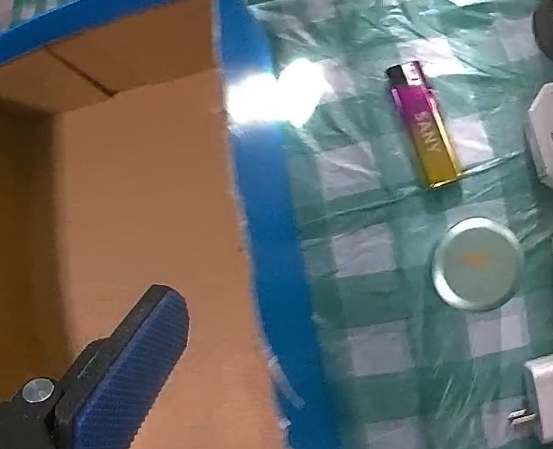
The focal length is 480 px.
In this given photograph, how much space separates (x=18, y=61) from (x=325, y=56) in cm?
20.2

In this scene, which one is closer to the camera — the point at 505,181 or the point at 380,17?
the point at 505,181

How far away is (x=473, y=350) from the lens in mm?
250

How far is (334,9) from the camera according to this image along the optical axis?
0.291m

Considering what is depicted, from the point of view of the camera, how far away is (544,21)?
9.31 inches

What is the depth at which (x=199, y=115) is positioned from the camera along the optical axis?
0.307 metres

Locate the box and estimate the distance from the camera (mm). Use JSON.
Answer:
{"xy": [89, 217], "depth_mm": 323}

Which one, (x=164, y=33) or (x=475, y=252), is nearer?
(x=475, y=252)

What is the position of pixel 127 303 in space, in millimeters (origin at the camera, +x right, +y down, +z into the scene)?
(-101, 54, 308)

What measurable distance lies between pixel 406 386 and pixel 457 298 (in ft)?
0.283

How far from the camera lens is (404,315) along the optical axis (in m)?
0.262

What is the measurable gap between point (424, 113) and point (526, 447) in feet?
0.697

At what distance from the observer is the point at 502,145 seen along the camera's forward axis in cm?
25.5

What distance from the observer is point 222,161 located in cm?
29.9

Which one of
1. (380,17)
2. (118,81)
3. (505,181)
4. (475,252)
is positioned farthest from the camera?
(118,81)

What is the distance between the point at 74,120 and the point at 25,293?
0.447ft

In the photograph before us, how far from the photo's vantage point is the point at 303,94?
29.1cm

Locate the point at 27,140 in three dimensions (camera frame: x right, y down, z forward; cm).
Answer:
(-20.6, -5.8, 34.7)
